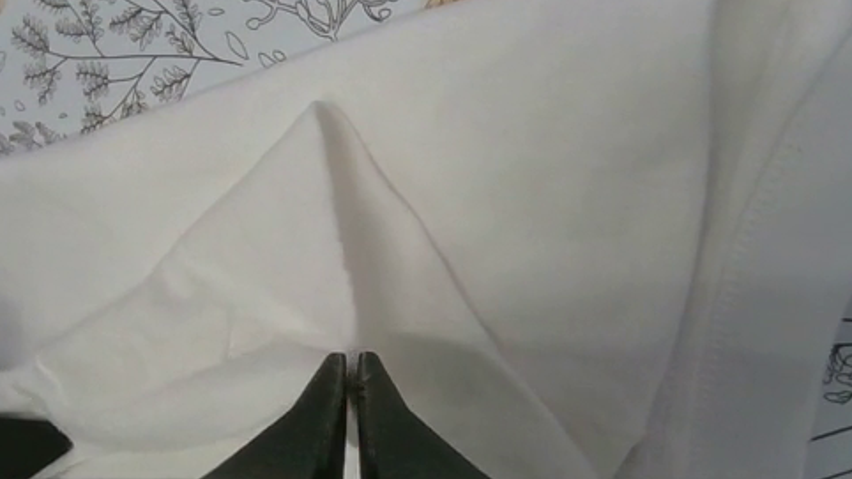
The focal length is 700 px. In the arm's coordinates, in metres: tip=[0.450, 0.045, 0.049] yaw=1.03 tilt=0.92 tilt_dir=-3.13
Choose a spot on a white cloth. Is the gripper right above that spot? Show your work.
White cloth: pixel (575, 191)
Spot straight below the gripper: (407, 347)
Error right in the picture ≈ 0.037 m
Error up in the picture ≈ 0.037 m
Picture right, in the arm's axes = (cos(yaw), sin(yaw)) = (cos(1.03), sin(1.03)) = (0.515, 0.857)
Picture up, in the arm's axes = (-sin(yaw), cos(yaw)) = (-0.857, 0.515)
Move = error right × picture right + error up × picture up = 0.037 × (0.515, 0.857) + 0.037 × (-0.857, 0.515) = (-0.013, 0.051) m
Goal = tip + move = (0.450, 0.045) + (-0.013, 0.051) = (0.437, 0.096) m
Distance to move = √((-0.013)² + 0.051²) = 0.053 m
Lined up (within 0.02 m)? 0.053 ≥ 0.02, so no
